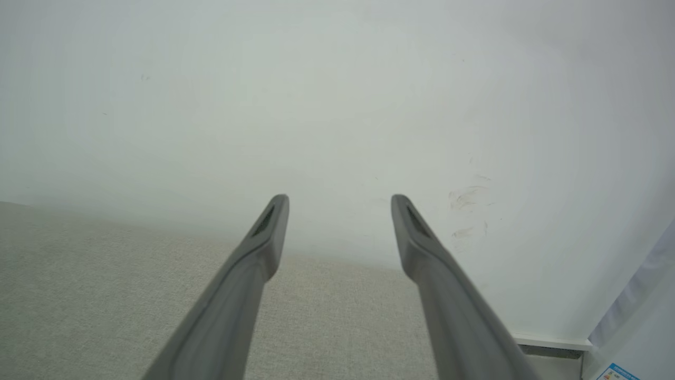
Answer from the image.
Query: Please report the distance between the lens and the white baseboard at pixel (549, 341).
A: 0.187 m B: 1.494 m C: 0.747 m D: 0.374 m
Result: C
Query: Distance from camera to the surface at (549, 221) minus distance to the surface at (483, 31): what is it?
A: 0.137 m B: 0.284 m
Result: A
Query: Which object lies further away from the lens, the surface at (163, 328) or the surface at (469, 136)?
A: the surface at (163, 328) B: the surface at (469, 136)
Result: B
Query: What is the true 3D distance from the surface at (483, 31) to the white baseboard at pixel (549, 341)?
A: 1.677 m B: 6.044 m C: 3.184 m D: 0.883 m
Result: D
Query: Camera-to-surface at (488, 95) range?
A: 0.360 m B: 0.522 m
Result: B
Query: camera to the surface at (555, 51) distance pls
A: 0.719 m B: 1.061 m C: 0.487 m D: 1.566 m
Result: C
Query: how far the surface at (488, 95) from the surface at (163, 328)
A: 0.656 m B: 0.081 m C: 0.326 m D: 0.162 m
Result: A
